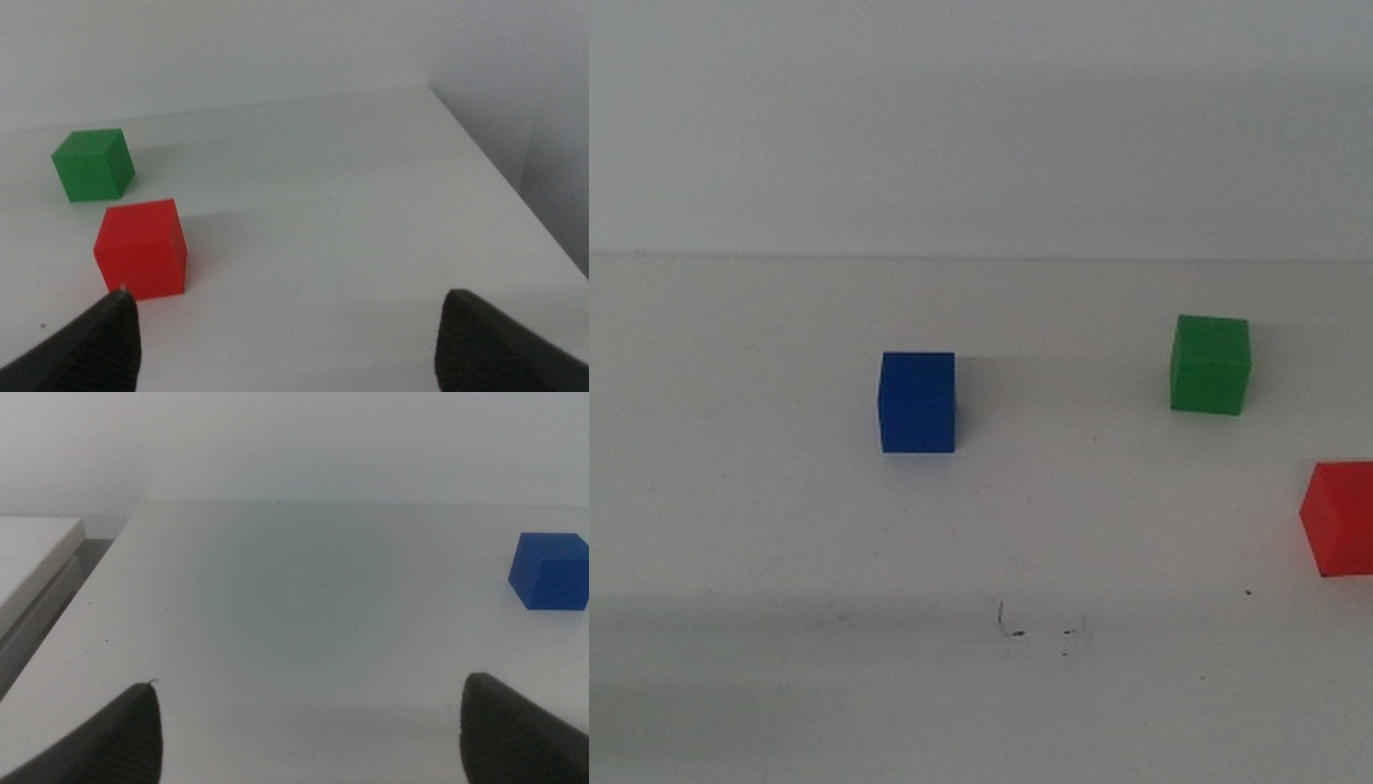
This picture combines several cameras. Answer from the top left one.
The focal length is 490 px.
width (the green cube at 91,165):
72 mm
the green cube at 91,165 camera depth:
448 mm
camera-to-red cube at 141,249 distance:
320 mm
